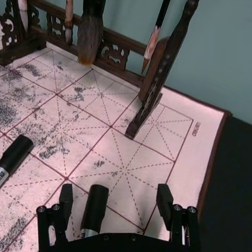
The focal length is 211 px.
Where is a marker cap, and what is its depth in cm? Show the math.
Position in the image: (94, 203)
Endpoints: (90, 229), (101, 185)
Apparent size = √((101 - 90)² + (229 - 185)²) = 45 px
Physical size ≈ 4.3 cm
Depth = focal length × physical size / apparent size = 211 × 4.3 / 45 = 20.2 cm
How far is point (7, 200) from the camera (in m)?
0.213
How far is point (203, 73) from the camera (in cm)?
35.2
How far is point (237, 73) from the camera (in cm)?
33.0
